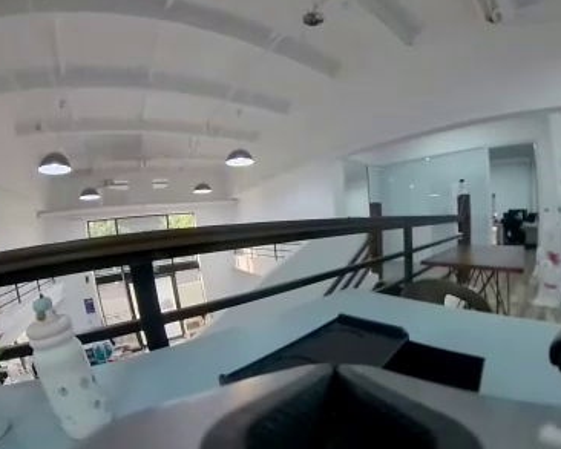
What's the range from the camera to the point at 189,193? No need to be exact.
~6.7 metres
How much more distant from the viewpoint is the point at 336,186 than the point at 242,373? No need to be exact.
~4.0 metres
whats closer to the camera the box at pixel 360,344 or the point at 362,77
the box at pixel 360,344
The point at 413,98 is how far from the camera? No need to be exact.
~2.7 metres
Please verify whether the lens is less than 1 metre from the point at 360,45.
no
